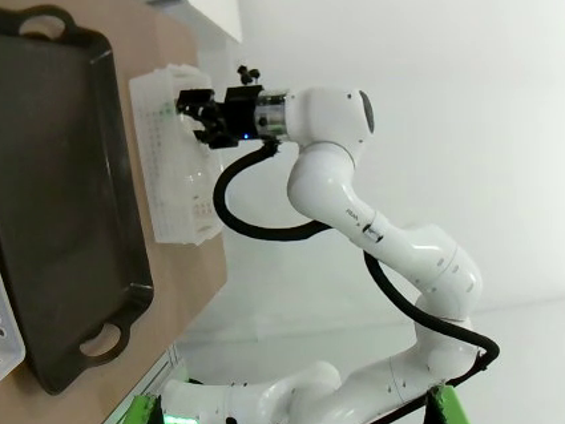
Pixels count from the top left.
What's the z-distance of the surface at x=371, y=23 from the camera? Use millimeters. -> roughly 1561 mm
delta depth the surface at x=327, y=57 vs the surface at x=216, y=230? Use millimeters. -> roughly 736 mm
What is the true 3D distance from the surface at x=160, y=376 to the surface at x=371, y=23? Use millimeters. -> roughly 1299 mm
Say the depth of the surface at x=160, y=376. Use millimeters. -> roughly 973 mm
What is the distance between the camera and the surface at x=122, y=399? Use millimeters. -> roughly 593 mm
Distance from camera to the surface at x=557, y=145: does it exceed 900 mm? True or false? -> true
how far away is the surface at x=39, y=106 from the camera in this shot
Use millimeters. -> roughly 491 mm
